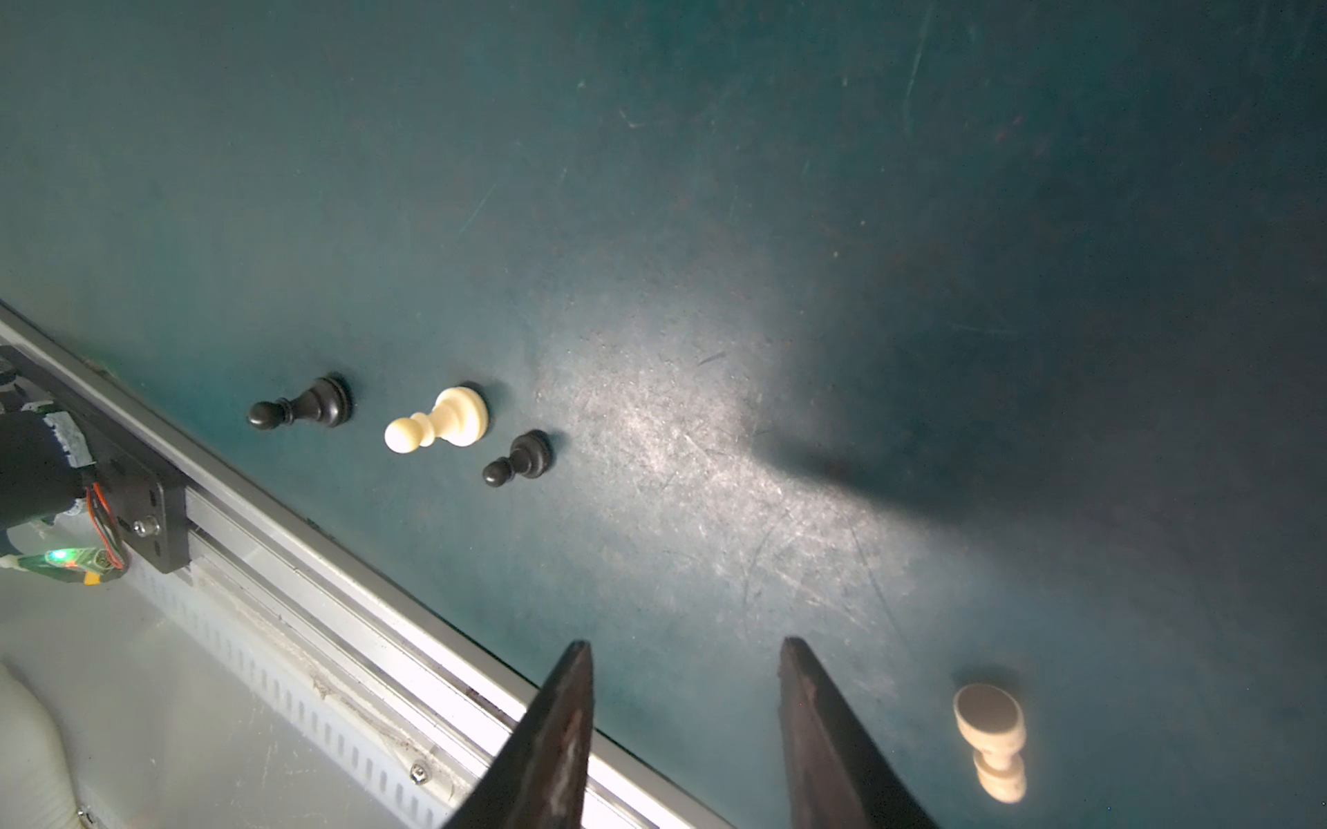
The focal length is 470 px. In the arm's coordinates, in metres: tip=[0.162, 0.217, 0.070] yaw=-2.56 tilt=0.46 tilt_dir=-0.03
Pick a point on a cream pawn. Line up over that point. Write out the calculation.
Cream pawn: pixel (437, 426)
Where the gripper would land: (745, 535)
Offset right in the image ≈ -0.110 m
Offset up in the image ≈ 0.028 m
Image right, in the arm's axes = (cos(yaw), sin(yaw)) = (cos(-2.56), sin(-2.56)) = (-0.836, -0.549)
Image up, in the arm's axes = (-sin(yaw), cos(yaw)) = (0.549, -0.836)
Move = offset right × image right + offset up × image up = -0.110 × (-0.836, -0.549) + 0.028 × (0.549, -0.836) = (0.107, 0.037) m
Goal = tip + move = (0.162, 0.217) + (0.107, 0.037) = (0.269, 0.254) m
Distance to move = √(0.107² + 0.037²) = 0.113 m
Lined up before moving (within 0.02 m)? 0.113 ≥ 0.02, so no
